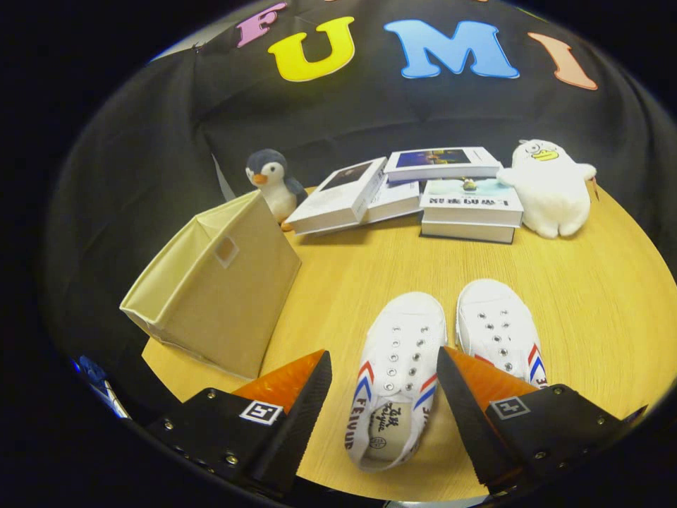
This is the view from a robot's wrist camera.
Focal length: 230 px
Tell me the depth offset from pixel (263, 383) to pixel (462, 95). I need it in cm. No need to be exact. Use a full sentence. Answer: The depth gap between pixel (263, 383) and the farther pixel (462, 95) is 36 cm.
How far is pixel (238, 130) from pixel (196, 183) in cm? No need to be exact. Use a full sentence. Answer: The Euclidean distance from pixel (238, 130) to pixel (196, 183) measures 34 cm.
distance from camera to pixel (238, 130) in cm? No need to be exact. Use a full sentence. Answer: In camera coordinates, pixel (238, 130) has a depth of 82 cm.
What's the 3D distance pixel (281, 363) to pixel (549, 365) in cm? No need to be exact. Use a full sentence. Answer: The vector from pixel (281, 363) to pixel (549, 365) has a length of 35 cm.
